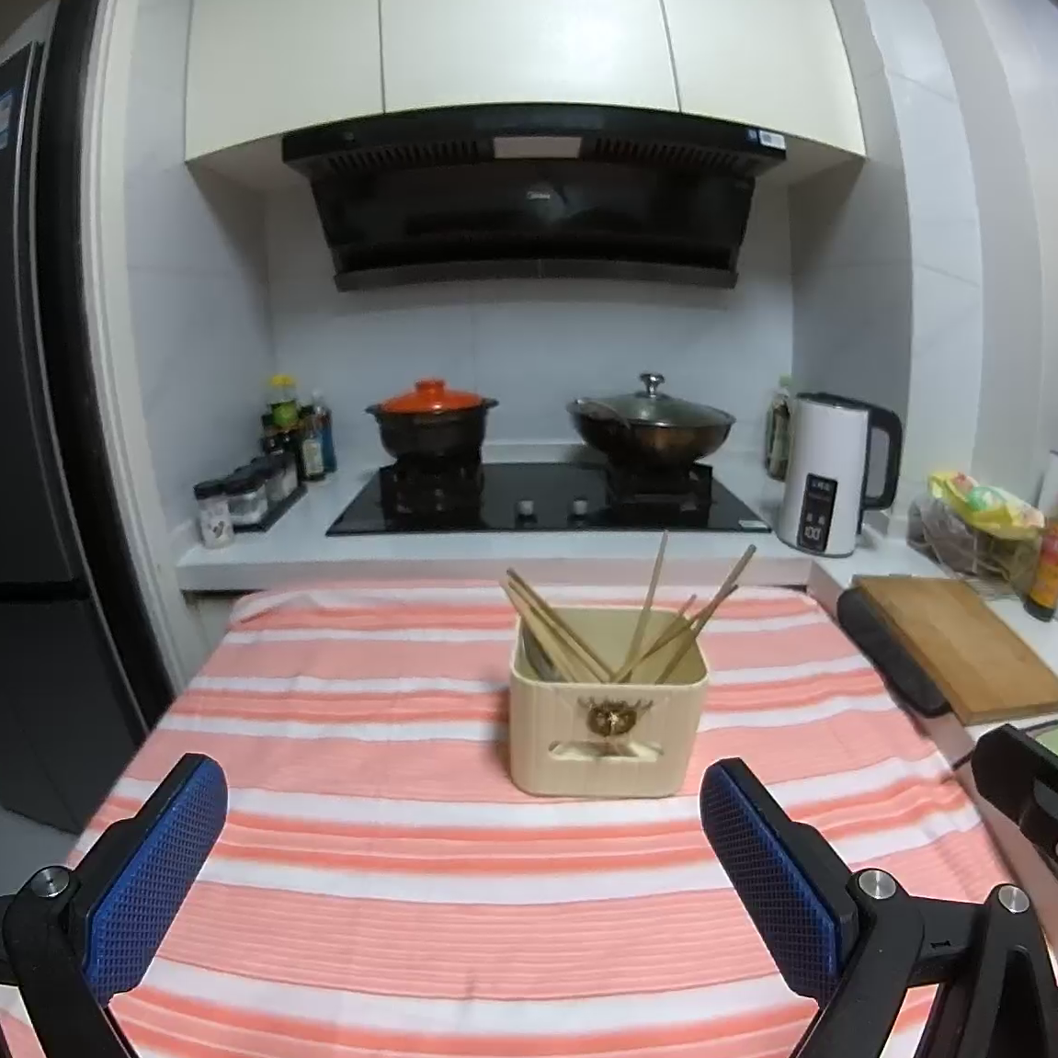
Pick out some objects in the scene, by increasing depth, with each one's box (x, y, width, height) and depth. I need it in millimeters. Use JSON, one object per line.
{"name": "beige plastic basket", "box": [509, 609, 200, 189], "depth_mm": 446}
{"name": "wooden chopstick", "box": [503, 580, 97, 102], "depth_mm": 519}
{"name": "white electric kettle", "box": [777, 393, 126, 163], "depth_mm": 721}
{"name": "black range hood", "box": [282, 104, 504, 186], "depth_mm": 891}
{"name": "spice jar", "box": [193, 480, 40, 69], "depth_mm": 896}
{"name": "spice jar", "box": [222, 466, 46, 60], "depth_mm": 944}
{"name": "black pot with orange lid", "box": [368, 379, 130, 82], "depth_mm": 967}
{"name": "black gas stove", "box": [327, 461, 443, 75], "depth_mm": 1020}
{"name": "spice jar", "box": [268, 449, 31, 51], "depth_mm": 1094}
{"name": "sauce bottle", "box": [268, 374, 32, 57], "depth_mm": 1165}

